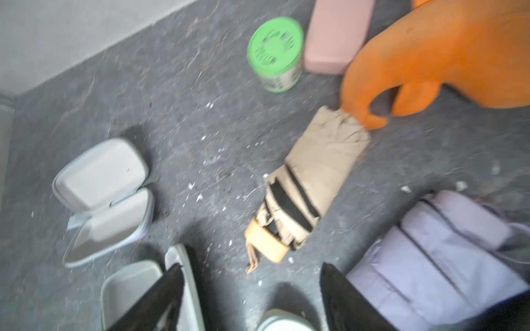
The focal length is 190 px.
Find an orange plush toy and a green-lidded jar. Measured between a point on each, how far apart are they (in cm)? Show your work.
Orange plush toy: pixel (430, 57), depth ≈ 16.8 cm
Green-lidded jar: pixel (275, 54), depth ≈ 22.2 cm
Gap in the image plane ≈ 13.8 cm
Depth gap = 22.2 - 16.8 = 5.4 cm
Total distance = sqrt(gap in the image plane^2 + depth gap^2) = sqrt(13.8^2 + 5.4^2) = 14.8 cm
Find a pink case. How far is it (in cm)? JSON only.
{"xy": [336, 34], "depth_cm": 22.1}
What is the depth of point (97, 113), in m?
0.40
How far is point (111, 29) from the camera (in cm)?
39.4
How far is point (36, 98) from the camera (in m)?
0.48
